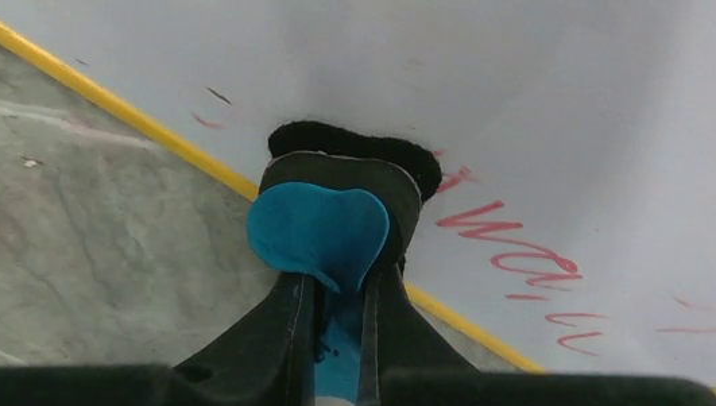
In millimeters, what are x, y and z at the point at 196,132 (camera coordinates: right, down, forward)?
(-41, -18, 149)

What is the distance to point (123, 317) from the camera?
16.4 cm

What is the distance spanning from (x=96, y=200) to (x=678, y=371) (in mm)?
224

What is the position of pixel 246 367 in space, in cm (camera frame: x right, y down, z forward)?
(-1.5, 2.2, 7.9)

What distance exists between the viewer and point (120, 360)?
6.62 inches

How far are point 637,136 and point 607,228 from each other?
3.2 centimetres

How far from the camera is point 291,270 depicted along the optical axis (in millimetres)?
121

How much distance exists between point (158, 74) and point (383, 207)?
0.218 feet

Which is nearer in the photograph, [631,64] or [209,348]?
[209,348]

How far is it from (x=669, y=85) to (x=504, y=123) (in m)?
0.056

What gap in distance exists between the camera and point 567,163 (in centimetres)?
18.1

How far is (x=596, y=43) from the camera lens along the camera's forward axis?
0.168m

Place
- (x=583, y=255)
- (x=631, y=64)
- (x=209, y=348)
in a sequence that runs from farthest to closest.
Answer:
(x=583, y=255), (x=631, y=64), (x=209, y=348)

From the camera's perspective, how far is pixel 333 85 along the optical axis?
0.503 ft

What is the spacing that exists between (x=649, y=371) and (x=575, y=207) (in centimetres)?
8.8

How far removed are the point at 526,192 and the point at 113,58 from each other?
0.122 metres

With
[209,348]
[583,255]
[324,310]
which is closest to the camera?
[209,348]

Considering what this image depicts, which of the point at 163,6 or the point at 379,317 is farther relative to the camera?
the point at 163,6

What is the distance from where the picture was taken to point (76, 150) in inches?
5.65

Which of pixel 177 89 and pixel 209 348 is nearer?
pixel 209 348

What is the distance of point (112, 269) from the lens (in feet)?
0.516

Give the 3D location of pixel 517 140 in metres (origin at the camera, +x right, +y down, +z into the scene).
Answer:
(0.048, -0.019, 0.174)

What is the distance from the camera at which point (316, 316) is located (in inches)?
4.83
